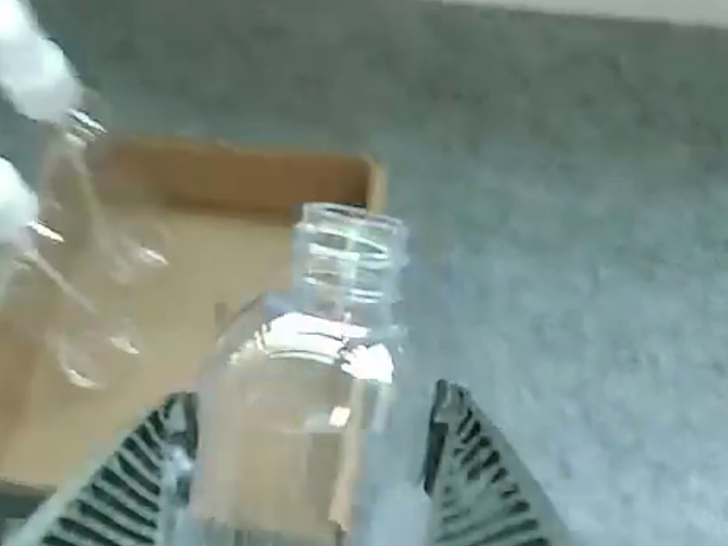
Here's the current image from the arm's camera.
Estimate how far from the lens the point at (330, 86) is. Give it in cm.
I'd say 39.0 cm.

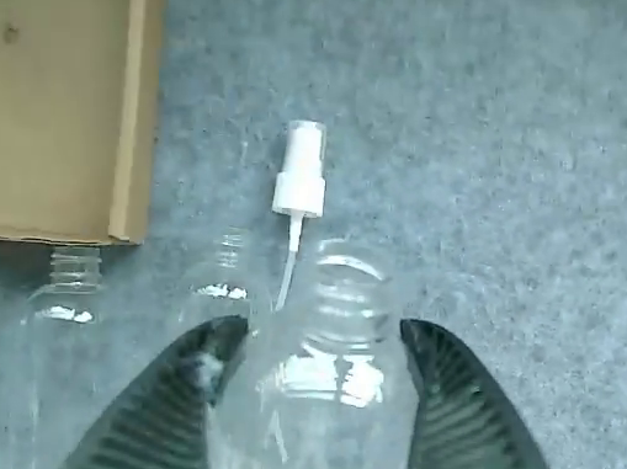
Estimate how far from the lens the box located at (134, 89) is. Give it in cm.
I'd say 22.1 cm.

